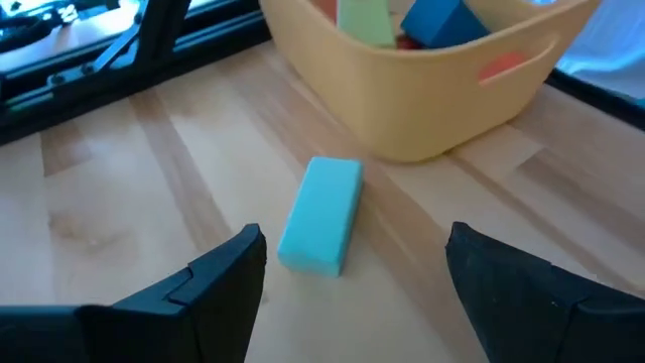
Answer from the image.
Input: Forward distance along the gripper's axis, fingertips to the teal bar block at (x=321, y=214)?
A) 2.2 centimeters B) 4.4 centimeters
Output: B
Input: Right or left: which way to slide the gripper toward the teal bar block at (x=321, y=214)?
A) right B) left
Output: B
